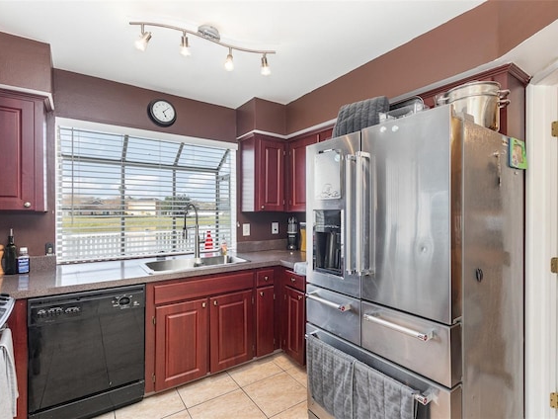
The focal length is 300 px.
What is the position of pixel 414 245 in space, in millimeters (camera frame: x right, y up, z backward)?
(619, -165, -1332)

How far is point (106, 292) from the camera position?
205cm

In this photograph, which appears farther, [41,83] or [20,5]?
[41,83]

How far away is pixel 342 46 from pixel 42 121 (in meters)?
2.18

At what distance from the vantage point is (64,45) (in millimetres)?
2150

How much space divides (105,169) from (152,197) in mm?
462

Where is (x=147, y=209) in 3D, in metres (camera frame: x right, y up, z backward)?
(-1.27, 0.00, -2.92)

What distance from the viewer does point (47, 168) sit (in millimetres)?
2456

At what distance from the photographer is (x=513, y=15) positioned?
4.75 feet

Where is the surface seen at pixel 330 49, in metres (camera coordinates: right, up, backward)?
(0.37, 1.15, -2.12)

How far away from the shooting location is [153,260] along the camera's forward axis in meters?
2.79

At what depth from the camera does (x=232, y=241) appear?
3380 millimetres

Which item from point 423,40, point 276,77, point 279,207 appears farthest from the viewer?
point 279,207

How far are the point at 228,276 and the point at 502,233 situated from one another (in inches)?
76.4

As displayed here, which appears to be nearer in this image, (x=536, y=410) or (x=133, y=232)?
(x=536, y=410)

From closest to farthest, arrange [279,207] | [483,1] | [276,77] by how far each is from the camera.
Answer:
[483,1] < [276,77] < [279,207]

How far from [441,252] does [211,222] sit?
2.53 metres

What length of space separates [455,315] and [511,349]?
2.14 feet

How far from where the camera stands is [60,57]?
231 cm

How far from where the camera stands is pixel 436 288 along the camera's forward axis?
1241mm

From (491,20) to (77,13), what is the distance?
7.69 feet

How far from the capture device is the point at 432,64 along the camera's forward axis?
6.03 feet
